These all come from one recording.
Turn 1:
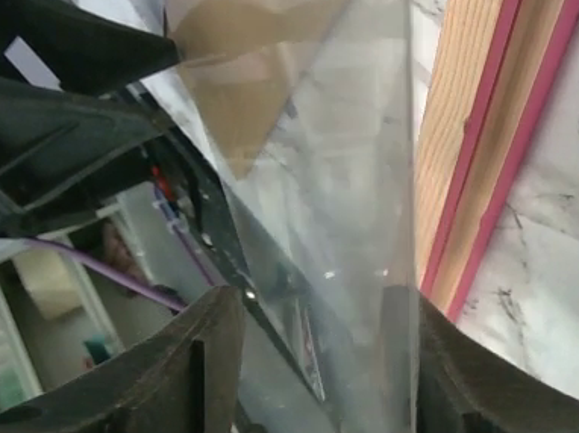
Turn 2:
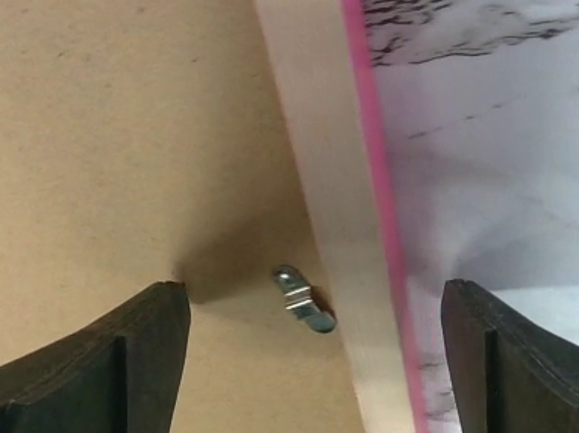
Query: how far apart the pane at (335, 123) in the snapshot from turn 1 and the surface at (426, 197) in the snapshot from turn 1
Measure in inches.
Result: 2.9 inches
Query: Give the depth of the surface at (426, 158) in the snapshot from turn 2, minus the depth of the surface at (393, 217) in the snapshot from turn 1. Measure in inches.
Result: -3.8 inches
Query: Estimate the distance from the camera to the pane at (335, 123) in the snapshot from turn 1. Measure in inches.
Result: 9.3 inches
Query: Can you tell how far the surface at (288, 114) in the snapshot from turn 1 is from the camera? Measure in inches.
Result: 10.6 inches
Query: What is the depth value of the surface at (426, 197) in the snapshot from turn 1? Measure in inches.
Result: 6.7 inches
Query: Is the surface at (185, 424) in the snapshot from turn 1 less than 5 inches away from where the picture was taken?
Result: Yep
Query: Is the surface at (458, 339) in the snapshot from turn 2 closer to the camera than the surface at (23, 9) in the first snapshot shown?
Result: Yep
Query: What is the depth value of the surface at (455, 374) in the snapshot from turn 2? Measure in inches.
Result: 5.4 inches
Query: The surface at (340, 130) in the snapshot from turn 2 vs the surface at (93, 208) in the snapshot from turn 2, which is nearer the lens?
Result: The surface at (340, 130) in the snapshot from turn 2
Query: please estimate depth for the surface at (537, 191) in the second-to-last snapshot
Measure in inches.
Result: 6.1 inches
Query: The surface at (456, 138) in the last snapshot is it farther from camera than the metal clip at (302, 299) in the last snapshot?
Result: Nope
